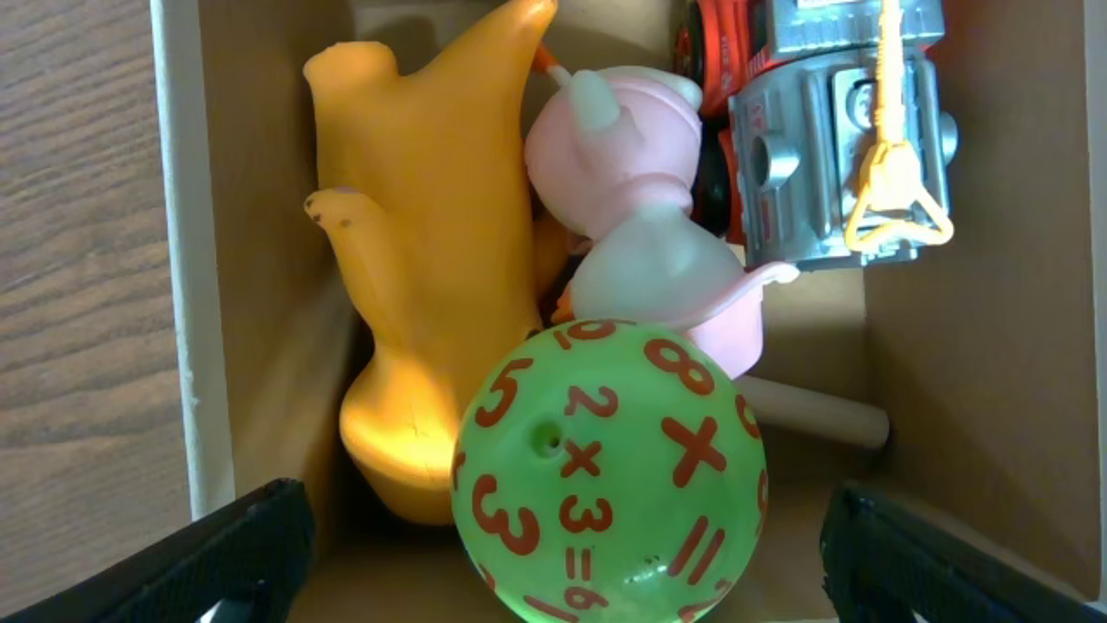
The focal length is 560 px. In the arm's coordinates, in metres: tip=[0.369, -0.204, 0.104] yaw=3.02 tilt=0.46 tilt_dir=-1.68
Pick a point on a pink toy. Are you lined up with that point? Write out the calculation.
Pink toy: pixel (613, 139)
Going straight down, the gripper lands at: (552, 507)
Offset right in the image ~ 0.014 m
Offset up in the image ~ 0.080 m
Image right, in the arm's axes = (cos(yaw), sin(yaw)) = (cos(3.02), sin(3.02)) = (-0.993, 0.121)
Image up, in the arm's axes = (-sin(yaw), cos(yaw)) = (-0.121, -0.993)
Move = offset right * image right + offset up * image up = 0.014 * (-0.993, 0.121) + 0.080 * (-0.121, -0.993) = (-0.024, -0.078) m
Goal = tip + move = (0.369, -0.204) + (-0.024, -0.078) = (0.345, -0.282) m
Length of the move = sqrt((-0.024)**2 + (-0.078)**2) = 0.082 m
Lined up (within 0.02 m)? 0.082 >= 0.02, so no
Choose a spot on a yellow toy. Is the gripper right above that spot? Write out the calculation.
Yellow toy: pixel (421, 205)
Going straight down, the gripper lands at: (552, 507)
Offset right in the image ~ -0.036 m
Offset up in the image ~ 0.062 m
Image right, in the arm's axes = (cos(yaw), sin(yaw)) = (cos(3.02), sin(3.02)) = (-0.993, 0.121)
Image up, in the arm's axes = (-sin(yaw), cos(yaw)) = (-0.121, -0.993)
Move = offset right * image right + offset up * image up = -0.036 * (-0.993, 0.121) + 0.062 * (-0.121, -0.993) = (0.028, -0.066) m
Goal = tip + move = (0.369, -0.204) + (0.028, -0.066) = (0.397, -0.270) m
Length of the move = sqrt(0.028**2 + (-0.066)**2) = 0.072 m
Lined up (within 0.02 m)? 0.072 >= 0.02, so no
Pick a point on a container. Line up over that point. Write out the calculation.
Container: pixel (955, 338)
Going straight down, the gripper lands at: (552, 507)
Offset right in the image ~ 0.116 m
Offset up in the image ~ 0.027 m
Image right, in the arm's axes = (cos(yaw), sin(yaw)) = (cos(3.02), sin(3.02)) = (-0.993, 0.121)
Image up, in the arm's axes = (-sin(yaw), cos(yaw)) = (-0.121, -0.993)
Move = offset right * image right + offset up * image up = 0.116 * (-0.993, 0.121) + 0.027 * (-0.121, -0.993) = (-0.118, -0.013) m
Goal = tip + move = (0.369, -0.204) + (-0.118, -0.013) = (0.251, -0.217) m
Length of the move = sqrt((-0.118)**2 + (-0.013)**2) = 0.119 m
Lined up before moving (within 0.02 m)? 0.119 >= 0.02, so no
